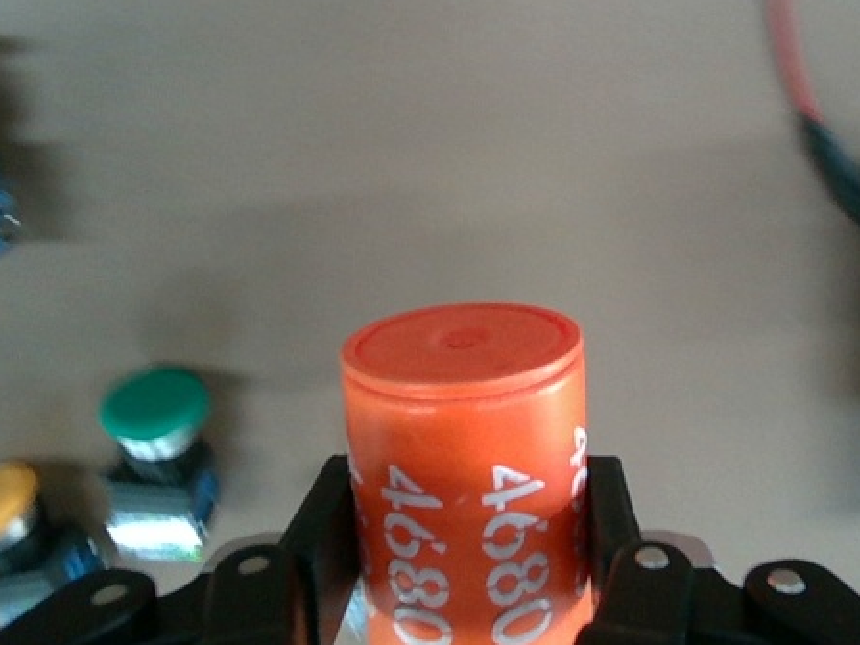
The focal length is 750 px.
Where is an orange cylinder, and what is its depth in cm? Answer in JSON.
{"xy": [467, 436], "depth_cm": 12.3}
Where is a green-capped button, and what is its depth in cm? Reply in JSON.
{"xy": [160, 402], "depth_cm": 29.2}
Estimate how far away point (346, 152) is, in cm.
27.3
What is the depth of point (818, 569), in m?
0.108
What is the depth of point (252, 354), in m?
0.308
